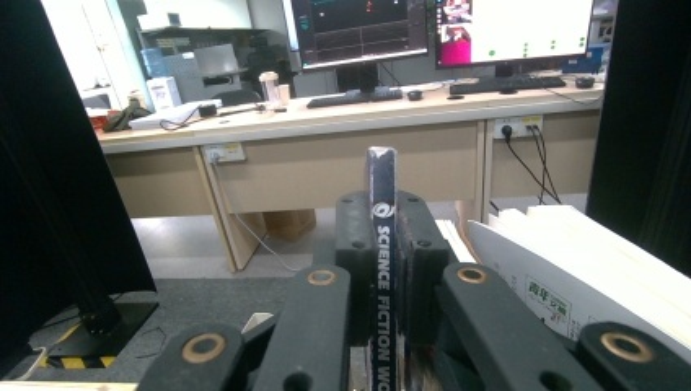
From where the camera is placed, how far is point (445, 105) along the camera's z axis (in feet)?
4.411

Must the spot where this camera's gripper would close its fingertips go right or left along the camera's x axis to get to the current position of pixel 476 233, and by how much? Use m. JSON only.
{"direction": "right", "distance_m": 0.065}

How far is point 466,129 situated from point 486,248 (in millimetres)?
1256

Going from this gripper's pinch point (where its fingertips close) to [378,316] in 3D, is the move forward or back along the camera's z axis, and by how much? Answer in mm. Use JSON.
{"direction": "back", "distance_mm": 25}

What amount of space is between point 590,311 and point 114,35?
503.9 cm

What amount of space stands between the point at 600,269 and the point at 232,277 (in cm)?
176.0

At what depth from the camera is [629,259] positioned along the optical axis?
0.155 meters

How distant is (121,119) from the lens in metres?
1.681

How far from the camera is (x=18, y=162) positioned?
3.853 feet

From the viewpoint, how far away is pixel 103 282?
1481mm

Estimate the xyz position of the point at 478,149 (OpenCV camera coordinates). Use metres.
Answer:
(0.520, -0.184, 1.384)

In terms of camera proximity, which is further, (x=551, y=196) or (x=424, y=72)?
(x=424, y=72)

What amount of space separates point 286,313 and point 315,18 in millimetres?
1753

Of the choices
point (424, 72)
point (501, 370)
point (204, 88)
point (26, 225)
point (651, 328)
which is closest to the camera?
point (501, 370)

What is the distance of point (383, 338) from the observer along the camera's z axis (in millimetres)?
88

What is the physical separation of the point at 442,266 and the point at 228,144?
151.3cm

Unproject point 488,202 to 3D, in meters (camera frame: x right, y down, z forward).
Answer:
(0.598, 0.028, 1.483)

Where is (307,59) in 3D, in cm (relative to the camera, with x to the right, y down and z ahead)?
(-18.2, -65.2, 168.5)

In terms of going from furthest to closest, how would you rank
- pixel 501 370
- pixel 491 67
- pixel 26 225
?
pixel 491 67 > pixel 26 225 > pixel 501 370

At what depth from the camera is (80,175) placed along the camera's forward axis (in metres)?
1.293

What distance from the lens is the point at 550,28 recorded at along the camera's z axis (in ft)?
4.786

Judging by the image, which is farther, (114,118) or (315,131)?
(114,118)

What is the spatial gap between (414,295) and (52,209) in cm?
161.8

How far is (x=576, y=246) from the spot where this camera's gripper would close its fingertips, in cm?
11.4

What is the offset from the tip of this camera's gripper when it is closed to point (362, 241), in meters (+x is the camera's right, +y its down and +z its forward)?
(-0.005, 0.004, -0.032)

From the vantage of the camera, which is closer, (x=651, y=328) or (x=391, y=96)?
(x=651, y=328)

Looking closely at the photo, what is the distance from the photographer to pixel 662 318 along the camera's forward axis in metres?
0.122
